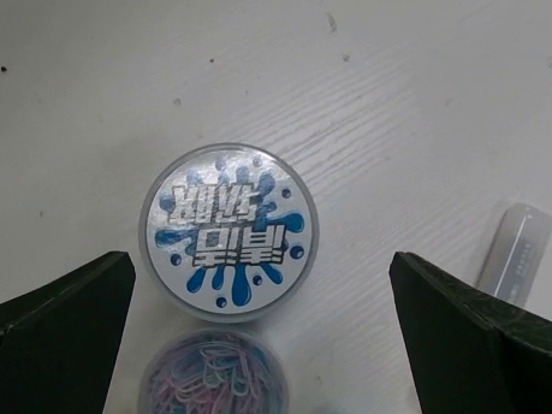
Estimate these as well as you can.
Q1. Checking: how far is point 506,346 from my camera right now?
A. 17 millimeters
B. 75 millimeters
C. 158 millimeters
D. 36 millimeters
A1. B. 75 millimeters

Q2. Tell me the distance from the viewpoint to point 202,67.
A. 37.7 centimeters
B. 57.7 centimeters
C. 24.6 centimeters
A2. C. 24.6 centimeters

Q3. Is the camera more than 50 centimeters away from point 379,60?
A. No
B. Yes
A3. A. No

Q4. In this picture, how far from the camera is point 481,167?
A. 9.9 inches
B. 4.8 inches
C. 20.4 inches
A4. A. 9.9 inches

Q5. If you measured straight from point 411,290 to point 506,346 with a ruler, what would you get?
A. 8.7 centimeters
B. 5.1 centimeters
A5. B. 5.1 centimeters

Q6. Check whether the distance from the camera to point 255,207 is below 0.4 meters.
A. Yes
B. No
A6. A. Yes

